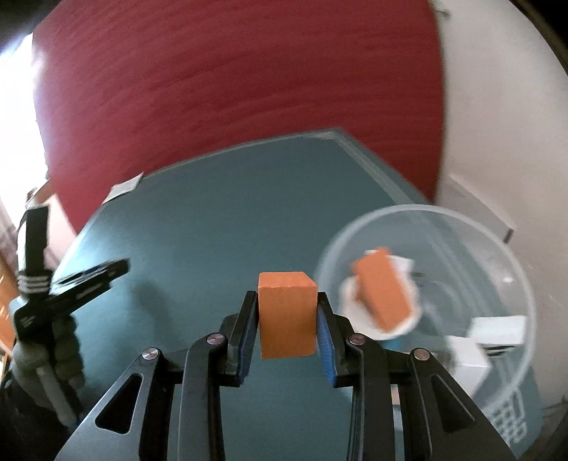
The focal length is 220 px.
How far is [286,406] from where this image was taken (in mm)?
119

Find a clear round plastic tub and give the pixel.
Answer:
[511,269]

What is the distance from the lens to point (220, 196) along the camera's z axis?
355 mm

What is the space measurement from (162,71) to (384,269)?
68.7 centimetres

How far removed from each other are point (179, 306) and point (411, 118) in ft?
2.60

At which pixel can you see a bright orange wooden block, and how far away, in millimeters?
[286,311], 96 millimeters

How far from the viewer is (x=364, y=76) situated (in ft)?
1.53

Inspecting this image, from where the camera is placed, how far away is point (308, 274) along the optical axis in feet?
0.67

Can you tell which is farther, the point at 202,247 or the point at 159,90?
the point at 159,90

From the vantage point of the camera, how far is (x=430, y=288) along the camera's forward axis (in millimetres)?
161

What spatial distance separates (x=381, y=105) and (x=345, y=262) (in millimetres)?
611

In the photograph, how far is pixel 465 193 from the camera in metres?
0.60

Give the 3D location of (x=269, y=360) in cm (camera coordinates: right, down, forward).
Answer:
(-1.0, 9.0, 14.9)

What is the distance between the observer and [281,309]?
0.10 m

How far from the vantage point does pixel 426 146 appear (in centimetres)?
62.0

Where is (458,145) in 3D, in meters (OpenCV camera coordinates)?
(0.642, -0.347, 0.555)

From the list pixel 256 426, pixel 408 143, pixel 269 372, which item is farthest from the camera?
pixel 408 143

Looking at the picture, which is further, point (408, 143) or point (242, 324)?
point (408, 143)

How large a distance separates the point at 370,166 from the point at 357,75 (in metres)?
0.37

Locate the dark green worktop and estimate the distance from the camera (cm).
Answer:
(220, 212), 31.4 cm
